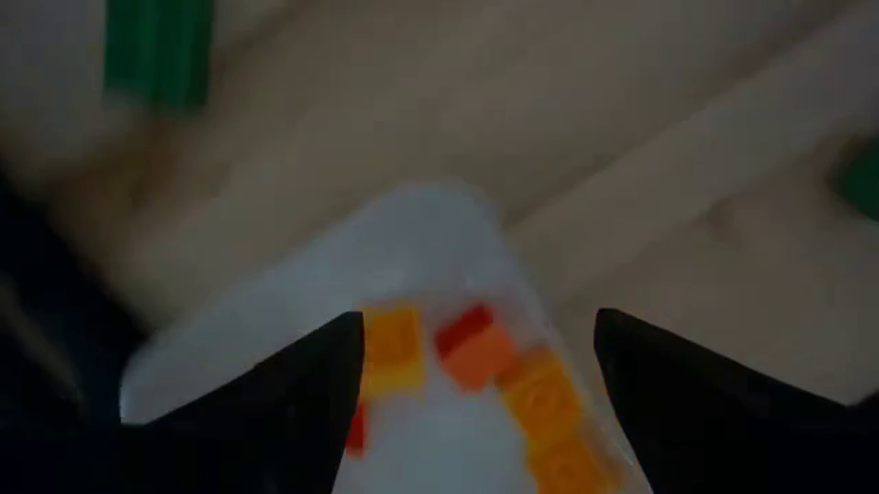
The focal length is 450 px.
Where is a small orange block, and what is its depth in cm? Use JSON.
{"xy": [541, 398], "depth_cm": 19.3}
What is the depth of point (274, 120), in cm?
20.3
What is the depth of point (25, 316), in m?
0.195
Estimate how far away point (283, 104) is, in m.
0.201
